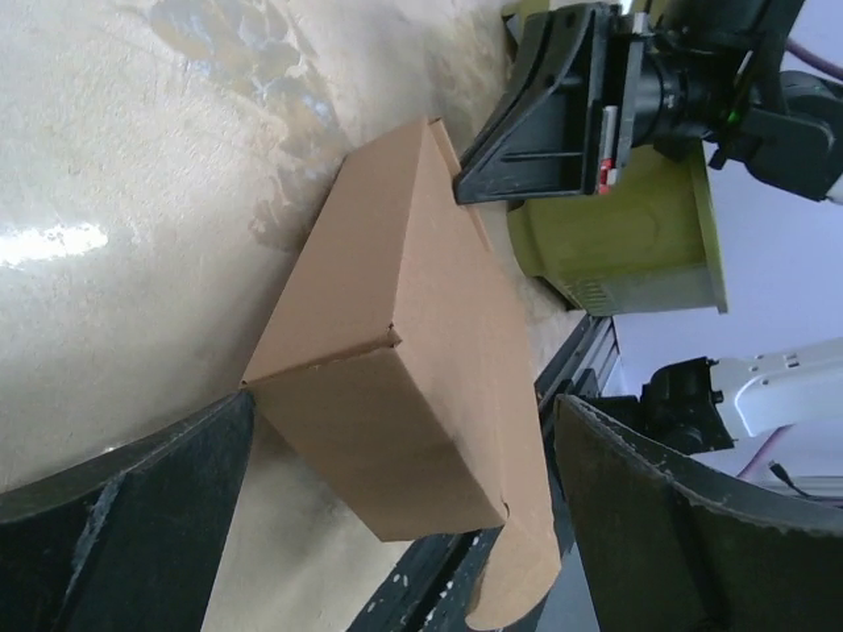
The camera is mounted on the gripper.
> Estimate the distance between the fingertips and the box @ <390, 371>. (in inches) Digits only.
0.7
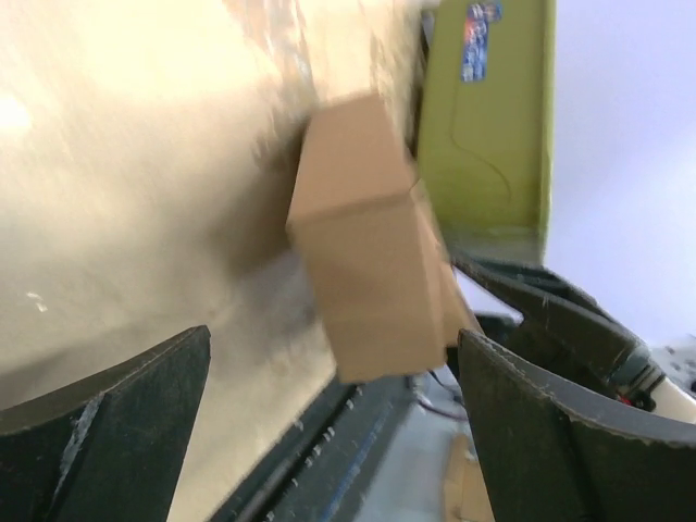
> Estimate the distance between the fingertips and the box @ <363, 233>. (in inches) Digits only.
1.9
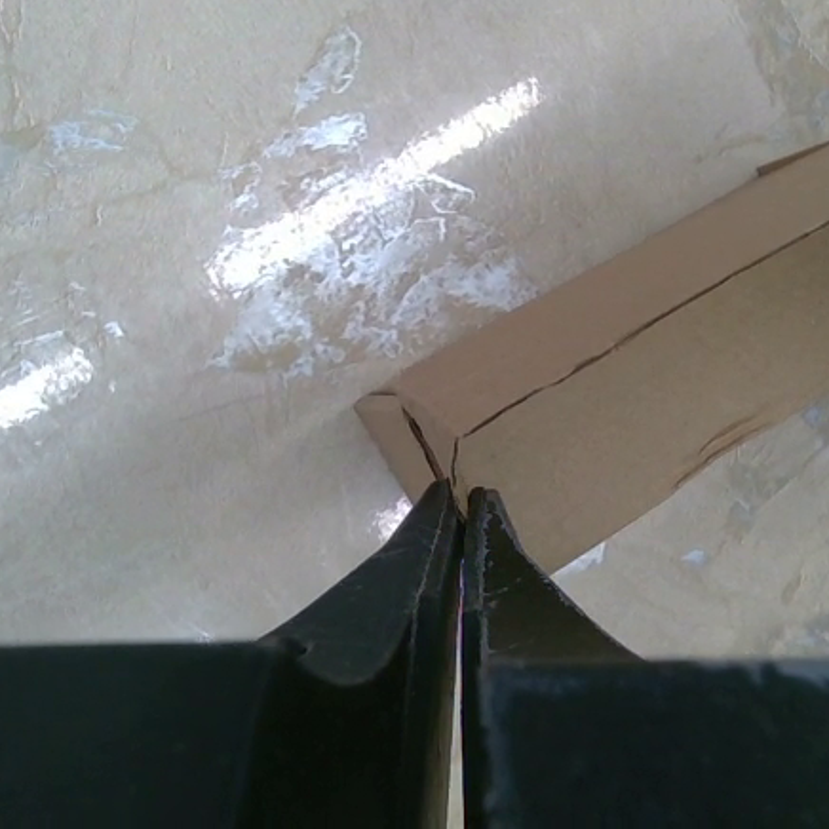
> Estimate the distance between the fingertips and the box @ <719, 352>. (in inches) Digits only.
2.9
